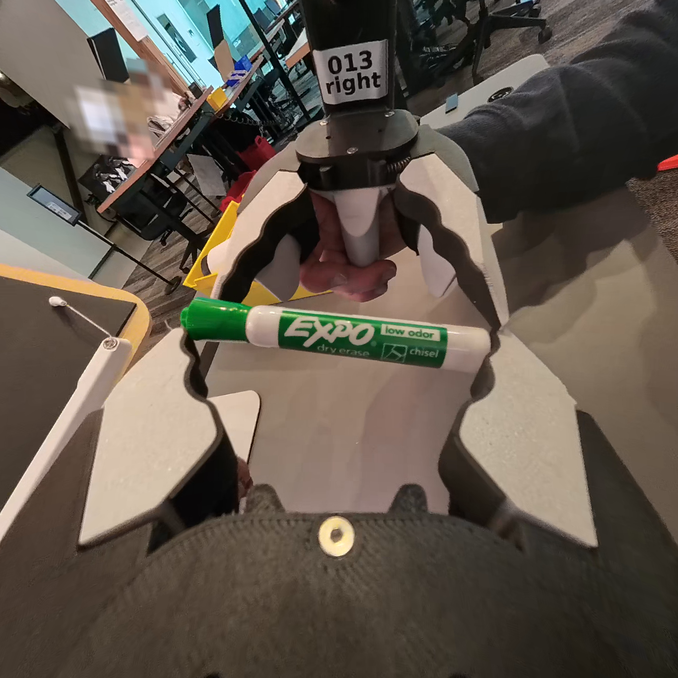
range to the grey table at <348, 447>: 28 cm
range to pixel <213, 278>: 43 cm
range to pixel <348, 182>: 17 cm
range to pixel <380, 184>: 16 cm
range to pixel <398, 464>: 25 cm
range to pixel <398, 234>: 21 cm
pixel <267, 79> or pixel <442, 148> in front: Pixel <442, 148>
distance from pixel <380, 184> to the grey table at <348, 447>: 23 cm
